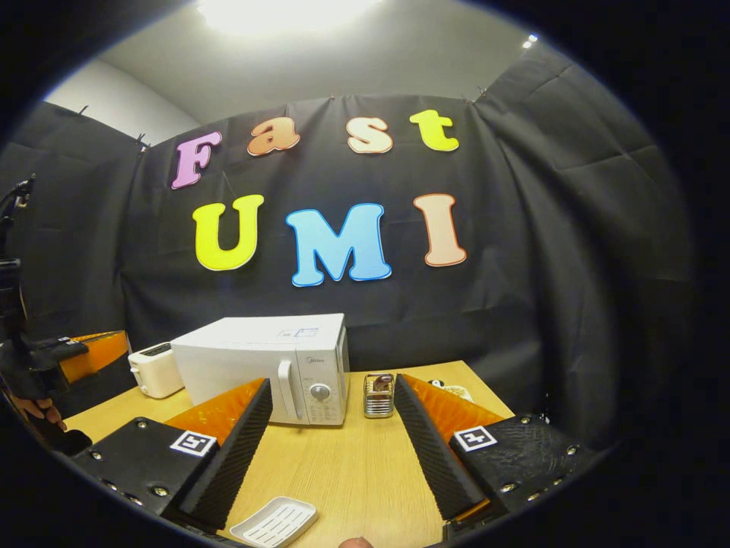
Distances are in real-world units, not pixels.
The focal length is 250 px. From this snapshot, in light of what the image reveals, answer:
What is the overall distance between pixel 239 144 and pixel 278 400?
112.0 cm

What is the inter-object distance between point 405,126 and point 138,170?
1.440 meters

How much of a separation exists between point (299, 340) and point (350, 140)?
87.3 cm

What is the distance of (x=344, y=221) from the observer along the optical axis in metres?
0.837

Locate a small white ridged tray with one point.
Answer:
(273,521)

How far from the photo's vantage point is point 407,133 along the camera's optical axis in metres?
0.871

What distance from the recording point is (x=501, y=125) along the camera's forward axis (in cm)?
76.6

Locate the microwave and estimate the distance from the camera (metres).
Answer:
(268,364), 0.429 metres

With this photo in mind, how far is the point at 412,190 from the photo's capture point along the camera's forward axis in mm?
853

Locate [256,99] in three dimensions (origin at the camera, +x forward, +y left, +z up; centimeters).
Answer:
(166.8, 99.1, 203.4)

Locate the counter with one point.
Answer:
(343, 472)

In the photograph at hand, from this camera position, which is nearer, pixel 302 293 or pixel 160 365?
pixel 160 365

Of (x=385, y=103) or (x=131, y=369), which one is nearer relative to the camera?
(x=131, y=369)

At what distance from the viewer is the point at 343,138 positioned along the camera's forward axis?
0.859 metres

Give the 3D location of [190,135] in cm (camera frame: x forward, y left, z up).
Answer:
(83.3, 87.5, 85.1)

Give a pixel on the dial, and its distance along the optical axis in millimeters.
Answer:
[320,391], 428 millimeters

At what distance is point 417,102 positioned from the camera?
894 millimetres

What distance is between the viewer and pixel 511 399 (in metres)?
0.707

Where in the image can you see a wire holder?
(379, 394)

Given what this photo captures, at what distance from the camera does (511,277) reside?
2.628 ft

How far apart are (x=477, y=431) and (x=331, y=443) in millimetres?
462
